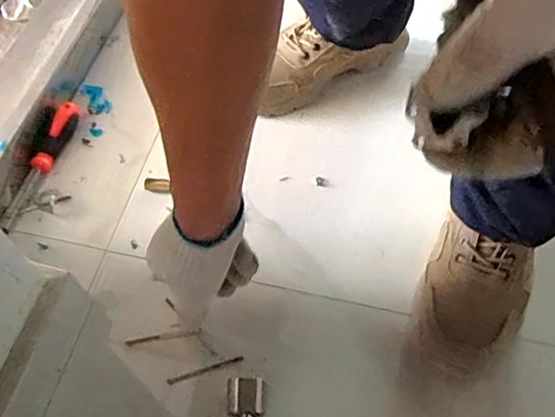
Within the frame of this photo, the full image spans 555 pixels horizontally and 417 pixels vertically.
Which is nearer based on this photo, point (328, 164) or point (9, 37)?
point (328, 164)

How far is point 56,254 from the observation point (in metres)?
0.608

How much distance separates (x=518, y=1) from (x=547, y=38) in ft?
0.061

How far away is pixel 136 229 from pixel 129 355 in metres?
0.151

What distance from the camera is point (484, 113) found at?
0.762 feet

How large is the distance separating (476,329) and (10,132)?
1.878 ft

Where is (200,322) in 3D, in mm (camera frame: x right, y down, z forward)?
(-83, 123, 555)

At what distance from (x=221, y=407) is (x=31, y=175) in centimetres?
37.3

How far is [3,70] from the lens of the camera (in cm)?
70.0

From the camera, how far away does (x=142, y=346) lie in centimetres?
54.6

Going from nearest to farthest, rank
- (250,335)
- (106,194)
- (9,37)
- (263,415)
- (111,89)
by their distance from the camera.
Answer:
(263,415) < (250,335) < (106,194) < (111,89) < (9,37)

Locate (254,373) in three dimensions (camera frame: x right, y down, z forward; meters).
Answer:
(-0.024, 0.172, 0.540)

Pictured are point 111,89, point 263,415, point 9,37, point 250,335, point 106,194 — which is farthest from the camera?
point 9,37

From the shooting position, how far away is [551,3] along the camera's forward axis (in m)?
0.194

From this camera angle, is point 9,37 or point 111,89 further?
point 9,37

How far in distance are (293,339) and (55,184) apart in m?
0.357

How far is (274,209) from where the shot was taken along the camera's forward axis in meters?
0.638

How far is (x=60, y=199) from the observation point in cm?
63.5

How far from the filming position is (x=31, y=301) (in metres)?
0.478

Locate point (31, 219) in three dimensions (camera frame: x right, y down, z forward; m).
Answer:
(-0.299, 0.013, 0.628)

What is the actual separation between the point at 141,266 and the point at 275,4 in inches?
15.09

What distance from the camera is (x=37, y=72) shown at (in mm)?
685

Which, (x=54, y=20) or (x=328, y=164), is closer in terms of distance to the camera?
(x=328, y=164)
